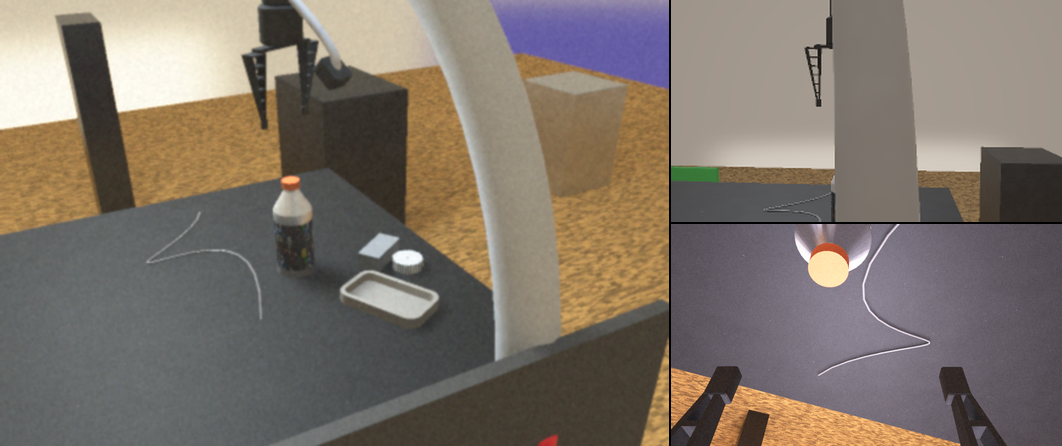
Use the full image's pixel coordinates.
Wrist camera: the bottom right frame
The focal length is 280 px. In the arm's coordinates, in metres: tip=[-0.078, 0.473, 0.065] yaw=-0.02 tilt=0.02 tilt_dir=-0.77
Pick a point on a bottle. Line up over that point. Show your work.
Bottle: at (832, 250)
Where the gripper would land: (849, 239)
Gap right in the picture ≈ -0.011 m
Gap up in the picture ≈ 0.003 m
Picture right, in the arm's axes = (cos(yaw), sin(yaw)) = (cos(-0.02), sin(-0.02)) = (1.000, -0.020)
Picture up, in the arm's axes = (-sin(yaw), cos(yaw)) = (0.020, 1.000)
Move = gap right · picture right + gap up · picture up = -0.011 · (1.000, -0.020) + 0.003 · (0.020, 1.000) = (-0.011, 0.003) m
Goal = tip + move = (-0.078, 0.473) + (-0.011, 0.003) = (-0.089, 0.476) m
Length of the move = √((-0.011)² + 0.003²) = 0.011 m
Lined up before the move (within 0.02 m)? 0.011 < 0.02, so yes
